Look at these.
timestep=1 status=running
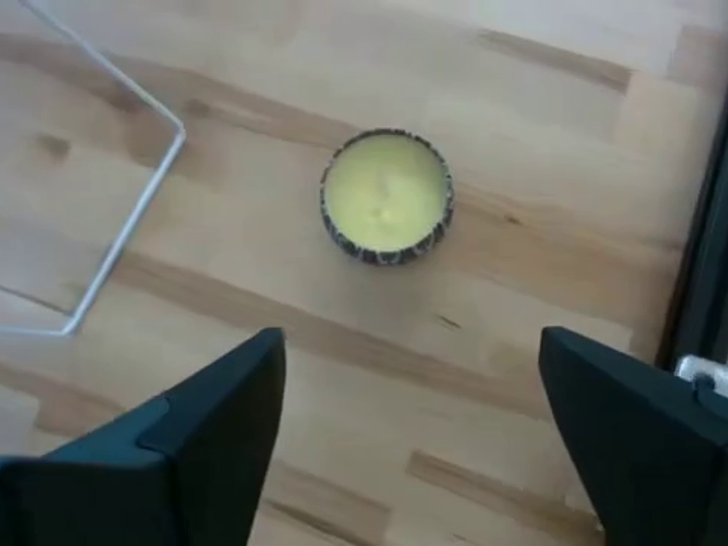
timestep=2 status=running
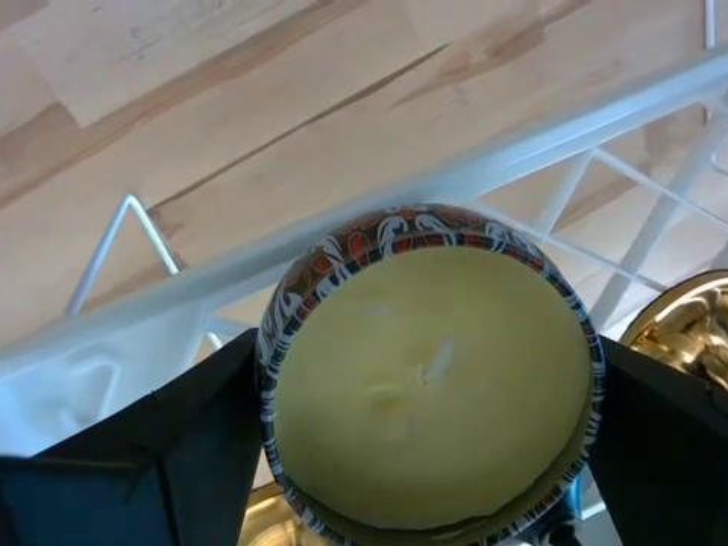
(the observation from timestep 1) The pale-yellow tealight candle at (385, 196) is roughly six centimetres across.
